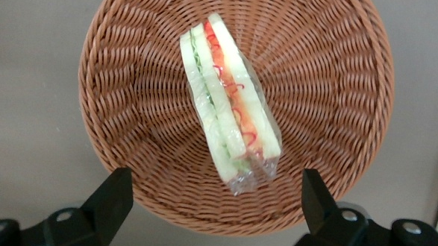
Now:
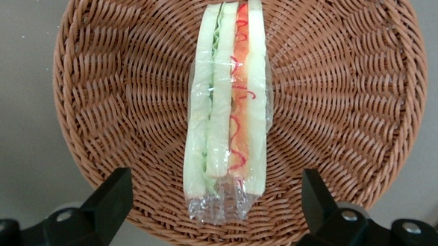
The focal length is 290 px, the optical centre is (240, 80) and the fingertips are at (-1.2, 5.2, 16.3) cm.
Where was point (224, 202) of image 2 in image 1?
[254, 173]
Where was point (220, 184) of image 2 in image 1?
[246, 161]
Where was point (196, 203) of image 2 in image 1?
[234, 182]
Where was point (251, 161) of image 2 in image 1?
[260, 133]
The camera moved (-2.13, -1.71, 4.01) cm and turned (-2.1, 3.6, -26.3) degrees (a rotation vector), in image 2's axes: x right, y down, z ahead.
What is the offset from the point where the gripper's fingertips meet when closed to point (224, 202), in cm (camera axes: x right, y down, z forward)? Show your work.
Same point in image 1: (254, 173)
Lens distortion: small
Without the rotation = (254, 173) rotated by (2.1, -3.6, 26.3) degrees = (196, 155)
Parallax in y = 155 − 202 = -47 px
Pixels from centre = 155 − 80 = 75 px
Depth = (focal length × move down − pixels from centre × move ahead) / parallax = (290 × (-1.71) − 75 × 4.01) / (-47) = (-495.9 − 300.75) / (-47) = -796.65 / (-47) = 16.9 cm
Right of the camera = (x − centre x) × depth / focal length = (224 − 240) × 16.9 / 290 = -0.9 cm
Down from the camera = (y − centre y) × depth / focal length = (202 − 80) × 16.9 / 290 = 7.1 cm
Offset = (right, down, depth) − fingertips = (-0.9, 7.1, 16.9) − (-1.2, 5.2, 16.3) = (0.3, 1.9, 0.6) cm
Would the fingertips close on that exact spot? no
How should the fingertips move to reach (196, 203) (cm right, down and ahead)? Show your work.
Same point in image 1: (234, 182)
Lens distortion: small
Without the rotation = (234, 182) rotated by (2.1, -3.6, 26.3) degrees = (174, 154)
Parallax in y = 154 − 203 = -49 px
Pixels from centre = 154 − 80 = 74 px
Depth = (focal length × move down − pixels from centre × move ahead) / parallax = (290 × (-1.71) − 74 × 4.01) / (-49) = (-495.9 − 296.74) / (-49) = -792.64 / (-49) = 16.2 cm
Right of the camera = (x − centre x) × depth / focal length = (196 − 240) × 16.2 / 290 = -2.5 cm
Down from the camera = (y − centre y) × depth / focal length = (203 − 80) × 16.2 / 290 = 6.9 cm
Offset = (right, down, depth) − fingertips = (-2.5, 6.9, 16.2) − (-1.2, 5.2, 16.3) = (-1.3, 1.7, -0.1) cm
Would the fingertips close on that exact spot? maybe
